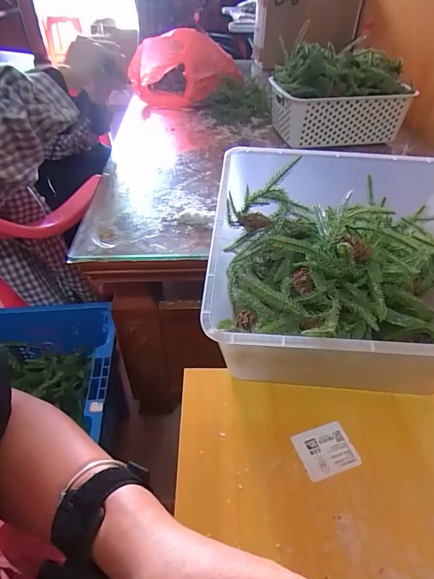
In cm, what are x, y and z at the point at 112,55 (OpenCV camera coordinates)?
(-18.0, -40.6, 63.9)

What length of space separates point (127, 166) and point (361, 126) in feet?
2.936

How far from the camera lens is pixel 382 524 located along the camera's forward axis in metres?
0.332

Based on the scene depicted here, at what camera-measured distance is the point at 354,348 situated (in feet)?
1.031

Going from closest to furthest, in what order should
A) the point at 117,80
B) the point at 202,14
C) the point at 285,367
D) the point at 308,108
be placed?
the point at 285,367, the point at 117,80, the point at 308,108, the point at 202,14

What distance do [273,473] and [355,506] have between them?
79 mm

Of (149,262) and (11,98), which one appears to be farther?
(149,262)

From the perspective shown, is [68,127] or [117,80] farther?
[117,80]

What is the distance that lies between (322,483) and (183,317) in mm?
398

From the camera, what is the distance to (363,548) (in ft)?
1.046

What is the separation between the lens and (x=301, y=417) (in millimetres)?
410

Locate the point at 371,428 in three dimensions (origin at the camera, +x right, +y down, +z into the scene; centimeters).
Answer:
(16.7, 15.1, 39.8)

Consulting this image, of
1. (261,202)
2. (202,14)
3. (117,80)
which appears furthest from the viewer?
(202,14)

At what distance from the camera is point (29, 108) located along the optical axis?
1.567 feet

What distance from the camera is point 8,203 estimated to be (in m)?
0.671

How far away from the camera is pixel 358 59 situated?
0.873 m

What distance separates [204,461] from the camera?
371 millimetres

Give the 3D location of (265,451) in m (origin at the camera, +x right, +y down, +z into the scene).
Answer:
(0.050, 0.169, 0.382)

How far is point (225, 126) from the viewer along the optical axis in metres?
0.995

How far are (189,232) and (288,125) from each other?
0.450 meters

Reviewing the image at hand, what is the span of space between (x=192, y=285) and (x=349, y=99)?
552 millimetres

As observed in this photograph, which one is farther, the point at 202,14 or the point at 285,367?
the point at 202,14

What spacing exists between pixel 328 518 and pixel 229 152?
42.8 cm
